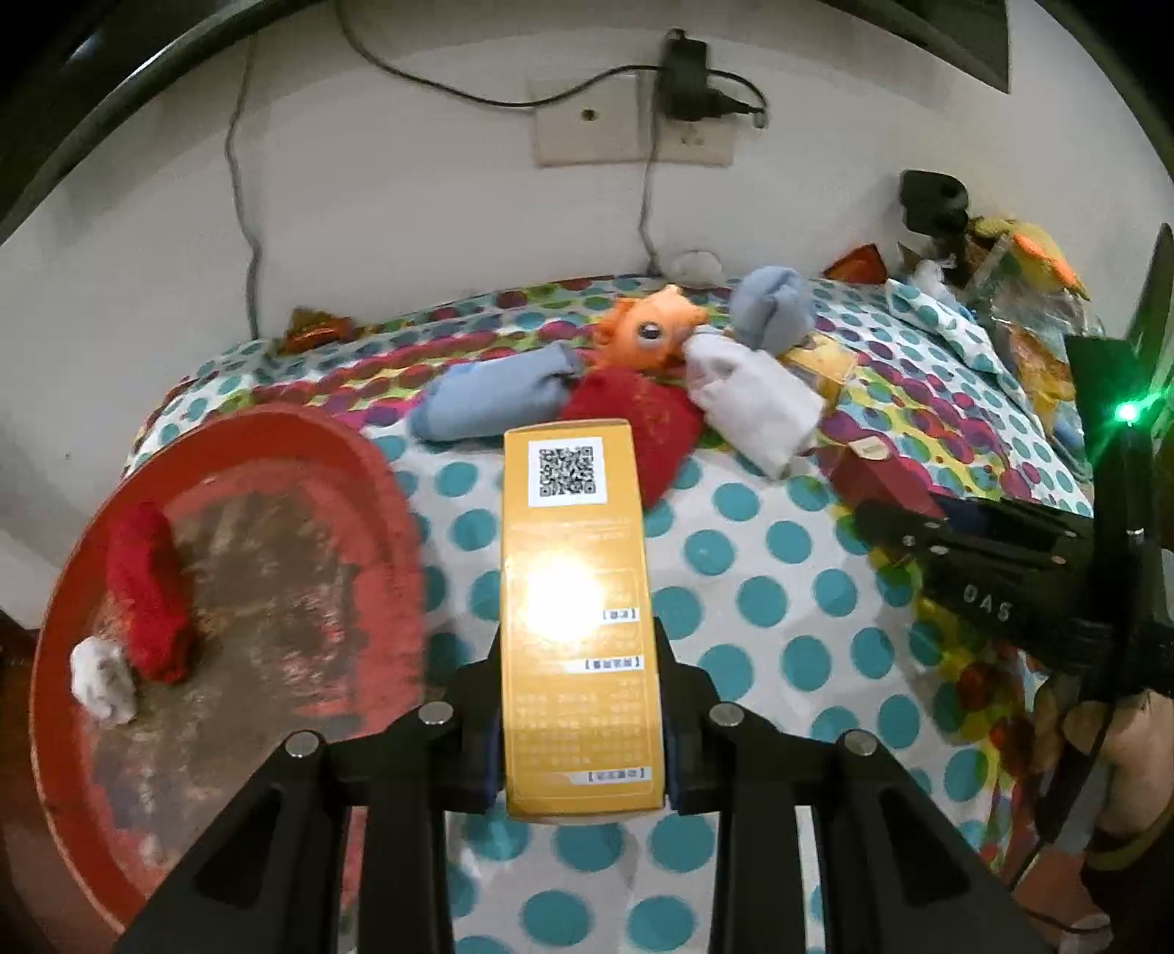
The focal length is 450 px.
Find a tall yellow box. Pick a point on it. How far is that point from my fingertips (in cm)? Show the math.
Where the fingertips would meet: pixel (578, 624), depth ≈ 13.1 cm
Tall yellow box: pixel (580, 690), depth ≈ 8.2 cm
Forward = object depth - fingertip depth = 8.2 - 13.1 = -4.9 cm
Right of the fingertips ≈ 0.1 cm
Down from the fingertips ≈ 0.1 cm
Straight-line distance = √(forward² + right² + down²) = √((-4.9)² + 0.1² + 0.1²) = 4.9 cm
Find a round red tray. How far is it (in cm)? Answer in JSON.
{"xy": [287, 511], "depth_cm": 22.6}
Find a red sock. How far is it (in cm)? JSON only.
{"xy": [666, 422], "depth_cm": 20.7}
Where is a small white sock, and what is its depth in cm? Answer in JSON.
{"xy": [748, 395], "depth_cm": 20.7}
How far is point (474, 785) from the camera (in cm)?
6.4
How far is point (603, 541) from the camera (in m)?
0.09
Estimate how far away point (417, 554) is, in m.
0.16
